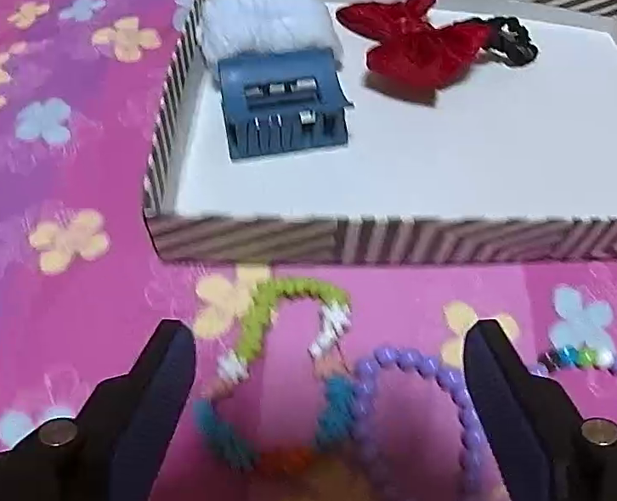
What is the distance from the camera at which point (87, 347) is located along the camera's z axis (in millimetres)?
209

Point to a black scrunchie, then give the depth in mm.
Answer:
(512, 39), 329 mm

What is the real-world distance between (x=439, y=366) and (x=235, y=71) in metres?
0.18

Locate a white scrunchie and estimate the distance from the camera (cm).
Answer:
[266,22], 27.4 cm

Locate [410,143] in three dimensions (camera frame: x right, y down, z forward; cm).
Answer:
(5.6, -5.8, 27.8)

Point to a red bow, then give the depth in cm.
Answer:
(415,43), 30.2 cm

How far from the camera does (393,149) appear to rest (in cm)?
27.5

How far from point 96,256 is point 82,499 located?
182mm

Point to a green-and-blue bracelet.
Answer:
(279, 372)

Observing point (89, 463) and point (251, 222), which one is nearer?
point (89, 463)

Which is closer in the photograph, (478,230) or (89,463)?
(89,463)

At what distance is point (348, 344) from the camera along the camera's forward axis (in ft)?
0.71

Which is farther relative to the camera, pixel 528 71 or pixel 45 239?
pixel 528 71

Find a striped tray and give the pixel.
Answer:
[415, 239]

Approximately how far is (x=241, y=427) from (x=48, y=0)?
0.38 m

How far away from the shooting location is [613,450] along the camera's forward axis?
2.76 inches

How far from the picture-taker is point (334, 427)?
0.19m

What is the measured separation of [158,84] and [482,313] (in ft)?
0.75

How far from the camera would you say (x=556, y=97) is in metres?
0.31

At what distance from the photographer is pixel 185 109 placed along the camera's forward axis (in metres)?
0.27

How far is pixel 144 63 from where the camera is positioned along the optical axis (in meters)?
0.31

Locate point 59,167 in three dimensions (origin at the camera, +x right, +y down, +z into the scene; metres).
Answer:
(-0.138, -0.043, 0.264)
